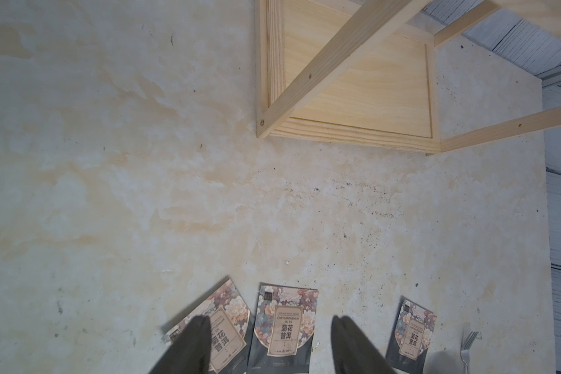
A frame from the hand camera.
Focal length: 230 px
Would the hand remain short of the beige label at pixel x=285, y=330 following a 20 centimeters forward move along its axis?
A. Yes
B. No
B
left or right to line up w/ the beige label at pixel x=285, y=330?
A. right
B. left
A
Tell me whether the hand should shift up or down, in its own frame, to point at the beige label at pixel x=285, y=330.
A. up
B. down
B
